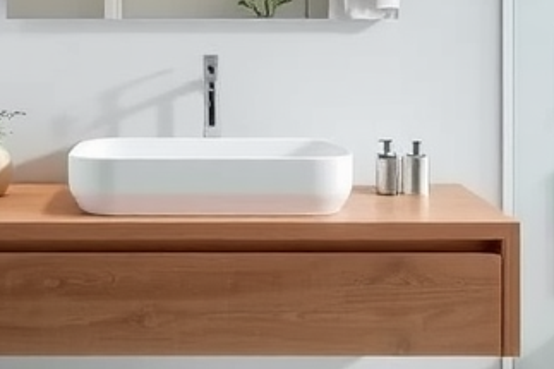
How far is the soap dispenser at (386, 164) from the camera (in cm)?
325.4
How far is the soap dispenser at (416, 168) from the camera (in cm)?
325.4
